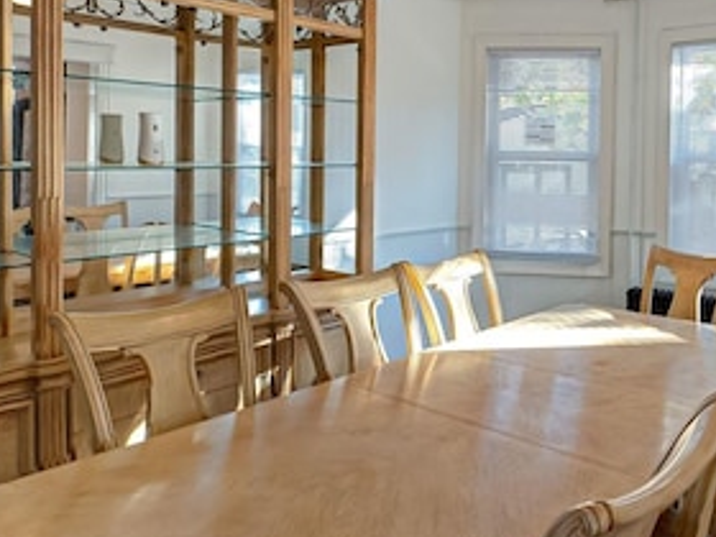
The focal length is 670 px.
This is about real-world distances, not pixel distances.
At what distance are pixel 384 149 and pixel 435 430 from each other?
2.57 metres

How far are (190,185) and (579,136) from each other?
237 centimetres

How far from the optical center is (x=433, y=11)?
4.15 meters

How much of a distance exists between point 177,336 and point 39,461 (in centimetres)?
84

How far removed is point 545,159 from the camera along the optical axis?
4260 millimetres

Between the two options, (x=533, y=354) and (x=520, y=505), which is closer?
(x=520, y=505)

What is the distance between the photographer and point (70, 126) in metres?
2.77

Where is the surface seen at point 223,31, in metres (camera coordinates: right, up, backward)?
(-0.54, 1.01, -2.99)

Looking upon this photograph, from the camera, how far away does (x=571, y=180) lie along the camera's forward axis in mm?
4207

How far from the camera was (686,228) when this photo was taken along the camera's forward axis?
3809 millimetres

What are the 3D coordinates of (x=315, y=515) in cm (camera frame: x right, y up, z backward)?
(-5, -45, -139)

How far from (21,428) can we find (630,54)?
137 inches

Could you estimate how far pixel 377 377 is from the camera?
7.09 feet

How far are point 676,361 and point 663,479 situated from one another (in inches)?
56.4

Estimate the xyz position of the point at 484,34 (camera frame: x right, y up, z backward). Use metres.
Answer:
(0.82, 1.54, -4.22)

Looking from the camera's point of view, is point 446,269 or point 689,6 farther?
point 689,6

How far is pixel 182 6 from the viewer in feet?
9.28

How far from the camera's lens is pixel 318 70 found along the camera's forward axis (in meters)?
3.27

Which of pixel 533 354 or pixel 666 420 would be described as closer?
pixel 666 420

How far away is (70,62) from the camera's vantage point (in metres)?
2.73

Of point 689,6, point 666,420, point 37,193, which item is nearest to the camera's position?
point 666,420

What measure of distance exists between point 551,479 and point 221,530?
2.07 ft

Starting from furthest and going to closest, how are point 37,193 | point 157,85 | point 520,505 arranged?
point 157,85, point 37,193, point 520,505
